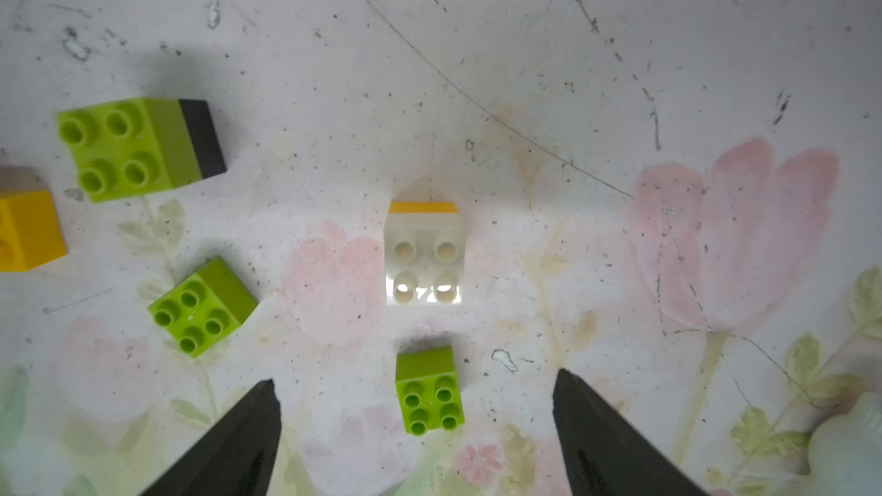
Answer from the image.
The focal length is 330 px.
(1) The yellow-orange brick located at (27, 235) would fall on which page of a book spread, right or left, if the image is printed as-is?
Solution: left
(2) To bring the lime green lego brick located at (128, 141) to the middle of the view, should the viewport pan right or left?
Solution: left
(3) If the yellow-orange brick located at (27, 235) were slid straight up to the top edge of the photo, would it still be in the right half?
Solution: no
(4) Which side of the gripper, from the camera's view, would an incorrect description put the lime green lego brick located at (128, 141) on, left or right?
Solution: right
